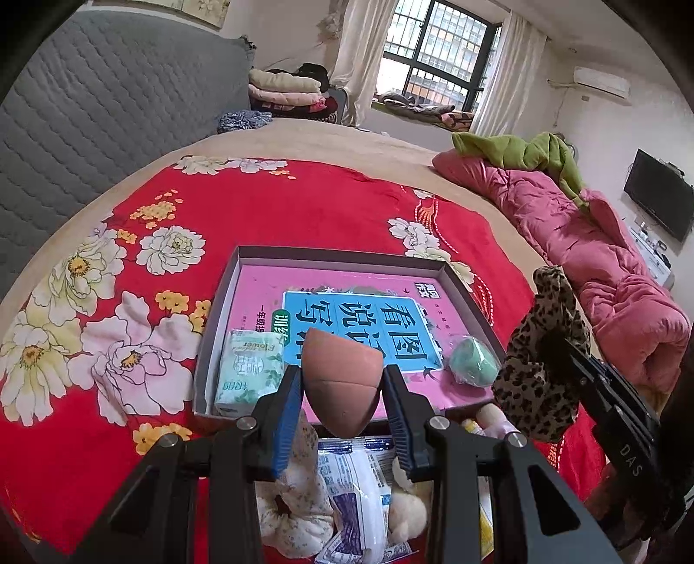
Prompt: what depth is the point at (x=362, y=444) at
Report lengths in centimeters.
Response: 18.1 centimeters

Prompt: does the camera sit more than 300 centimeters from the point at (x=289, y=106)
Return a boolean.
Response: false

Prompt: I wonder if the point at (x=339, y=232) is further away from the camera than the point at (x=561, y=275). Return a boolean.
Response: true

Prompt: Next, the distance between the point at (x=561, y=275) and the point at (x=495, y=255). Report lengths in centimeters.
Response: 45.4 centimeters

